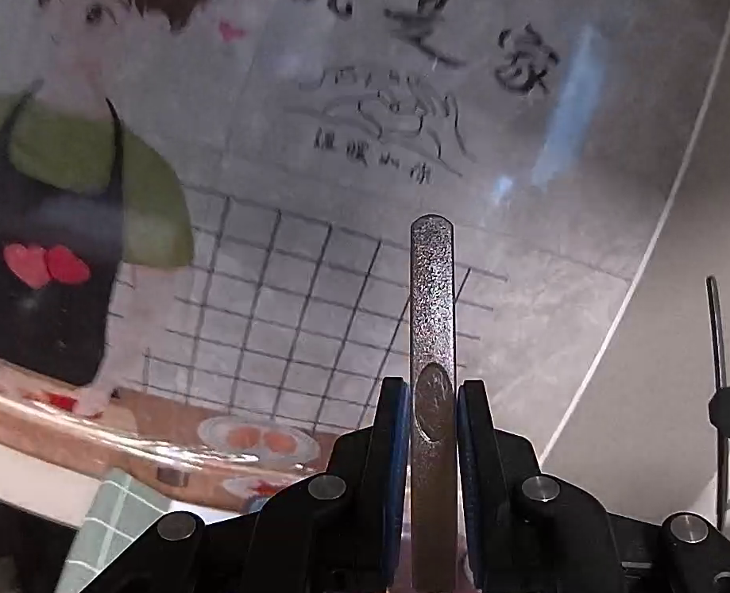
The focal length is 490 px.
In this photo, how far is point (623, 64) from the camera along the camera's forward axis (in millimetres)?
349

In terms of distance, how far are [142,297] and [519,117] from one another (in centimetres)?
33.8

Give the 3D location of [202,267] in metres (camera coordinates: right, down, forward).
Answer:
(-0.129, -0.022, 0.371)

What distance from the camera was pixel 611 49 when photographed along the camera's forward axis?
13.43 inches

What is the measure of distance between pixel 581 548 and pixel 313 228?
0.333m

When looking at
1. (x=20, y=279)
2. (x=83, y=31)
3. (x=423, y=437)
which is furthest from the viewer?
(x=20, y=279)

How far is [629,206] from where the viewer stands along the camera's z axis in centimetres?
40.7

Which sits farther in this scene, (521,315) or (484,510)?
(521,315)

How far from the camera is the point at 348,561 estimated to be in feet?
0.229

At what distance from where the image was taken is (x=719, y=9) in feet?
1.086

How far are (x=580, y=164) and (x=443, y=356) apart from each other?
1.079 feet

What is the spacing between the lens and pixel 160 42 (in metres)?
0.296

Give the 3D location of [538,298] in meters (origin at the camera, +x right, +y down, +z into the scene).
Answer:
(0.159, 0.003, 0.431)

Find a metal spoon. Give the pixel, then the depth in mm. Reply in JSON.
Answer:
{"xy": [433, 331], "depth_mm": 132}

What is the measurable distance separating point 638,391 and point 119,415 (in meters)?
0.493

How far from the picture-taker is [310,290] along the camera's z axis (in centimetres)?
39.3

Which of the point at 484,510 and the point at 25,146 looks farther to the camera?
the point at 25,146

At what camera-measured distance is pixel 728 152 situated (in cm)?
34.3
